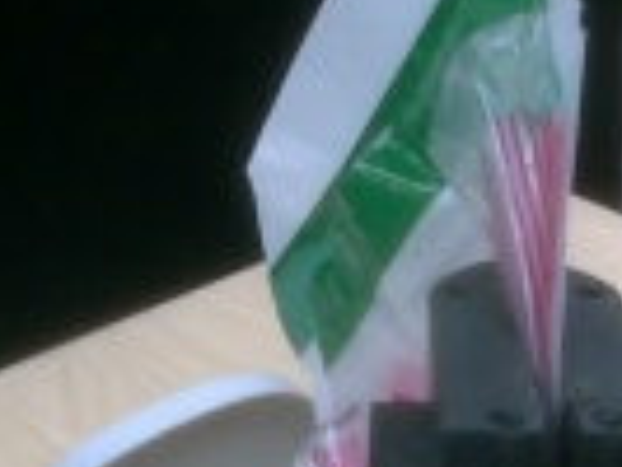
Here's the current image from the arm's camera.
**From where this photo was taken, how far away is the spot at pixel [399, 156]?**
Around 13.1 cm

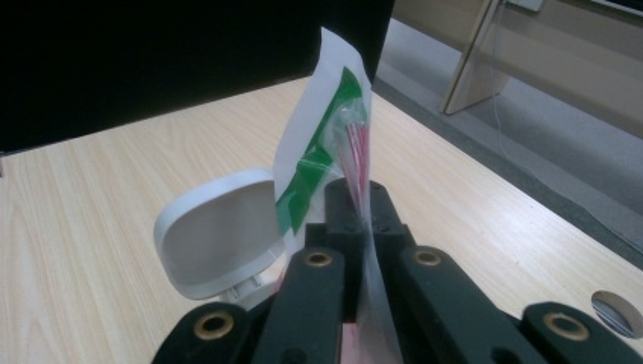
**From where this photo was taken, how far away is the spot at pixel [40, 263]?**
Around 30.4 cm

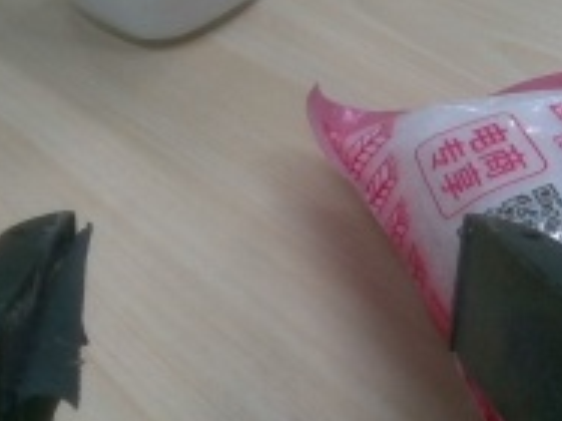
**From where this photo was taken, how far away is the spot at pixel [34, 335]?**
Around 7.5 cm

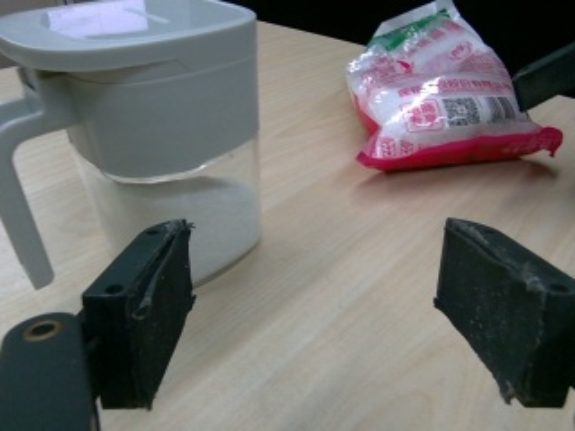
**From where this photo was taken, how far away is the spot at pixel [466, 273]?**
Around 7.7 cm

